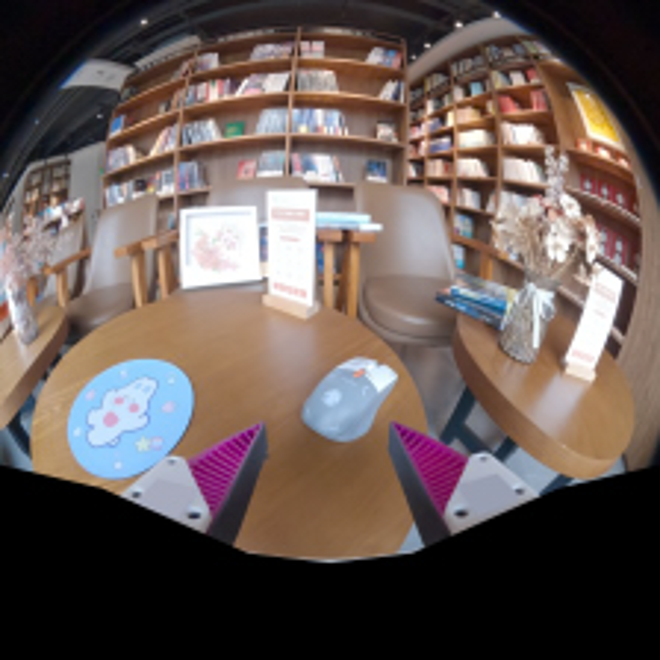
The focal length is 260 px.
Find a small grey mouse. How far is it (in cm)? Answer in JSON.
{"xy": [346, 405], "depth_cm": 23.1}
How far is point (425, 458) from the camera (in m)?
0.101
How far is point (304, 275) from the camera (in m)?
0.426
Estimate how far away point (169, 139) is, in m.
1.240
